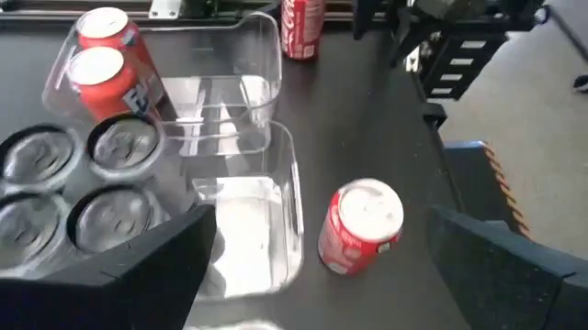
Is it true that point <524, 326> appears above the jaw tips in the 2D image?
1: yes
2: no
2: no
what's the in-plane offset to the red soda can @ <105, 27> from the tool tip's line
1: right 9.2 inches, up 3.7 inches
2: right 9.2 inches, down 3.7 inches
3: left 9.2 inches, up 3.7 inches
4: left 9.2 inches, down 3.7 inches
3: left 9.2 inches, up 3.7 inches
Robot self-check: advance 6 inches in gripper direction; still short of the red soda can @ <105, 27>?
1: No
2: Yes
2: Yes
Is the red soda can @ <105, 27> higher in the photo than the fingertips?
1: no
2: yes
2: yes
